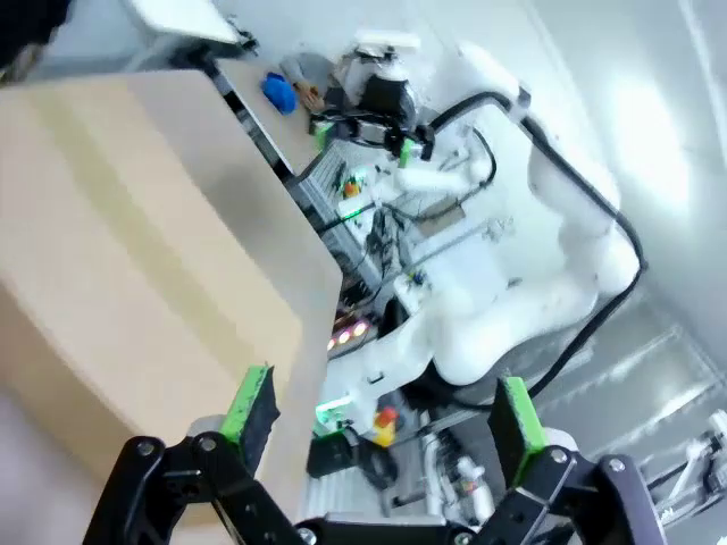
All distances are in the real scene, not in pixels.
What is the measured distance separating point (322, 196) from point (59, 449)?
1.59 m

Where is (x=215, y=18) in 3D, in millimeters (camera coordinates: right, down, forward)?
(-488, -852, 1101)

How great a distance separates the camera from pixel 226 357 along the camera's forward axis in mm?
317

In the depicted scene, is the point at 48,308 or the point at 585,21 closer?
the point at 48,308

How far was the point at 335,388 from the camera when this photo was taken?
2.719ft

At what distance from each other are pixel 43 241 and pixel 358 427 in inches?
31.34

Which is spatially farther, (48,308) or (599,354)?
(599,354)

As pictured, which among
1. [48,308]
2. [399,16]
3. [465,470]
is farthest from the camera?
[399,16]

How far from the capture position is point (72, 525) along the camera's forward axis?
7.94 inches

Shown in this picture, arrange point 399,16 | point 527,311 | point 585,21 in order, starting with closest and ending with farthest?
point 527,311 < point 585,21 < point 399,16

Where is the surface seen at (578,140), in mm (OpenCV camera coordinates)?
(1770, -1146, 2961)

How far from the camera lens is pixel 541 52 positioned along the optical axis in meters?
2.66

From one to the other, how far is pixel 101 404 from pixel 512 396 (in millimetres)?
221

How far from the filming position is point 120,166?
0.30m

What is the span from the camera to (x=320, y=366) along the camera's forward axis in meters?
0.68

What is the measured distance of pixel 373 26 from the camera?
2.65 metres

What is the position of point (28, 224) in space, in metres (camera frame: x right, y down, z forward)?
(-0.204, -0.033, 0.191)

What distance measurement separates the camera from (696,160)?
65.51 inches

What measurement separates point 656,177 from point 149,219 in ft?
9.55

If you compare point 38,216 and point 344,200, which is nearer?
point 38,216

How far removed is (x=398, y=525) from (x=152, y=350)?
0.23 meters

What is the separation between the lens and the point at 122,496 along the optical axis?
7.1cm

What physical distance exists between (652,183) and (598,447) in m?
1.85
